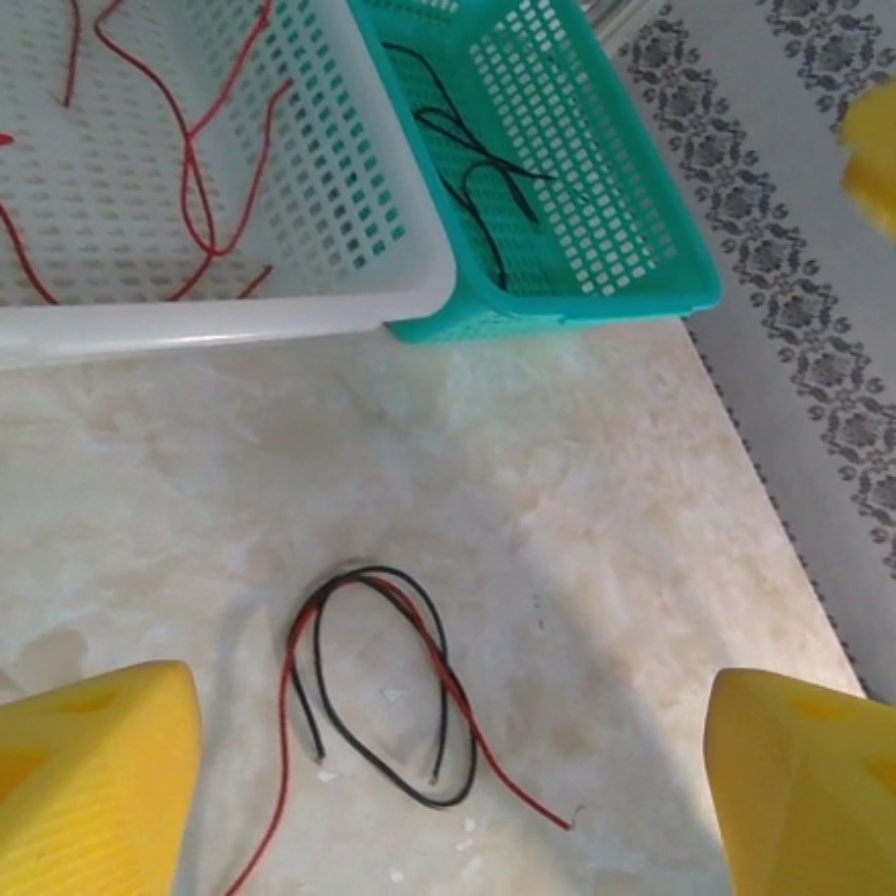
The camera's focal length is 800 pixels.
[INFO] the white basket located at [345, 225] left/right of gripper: Left
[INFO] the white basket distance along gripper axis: 34 centimeters
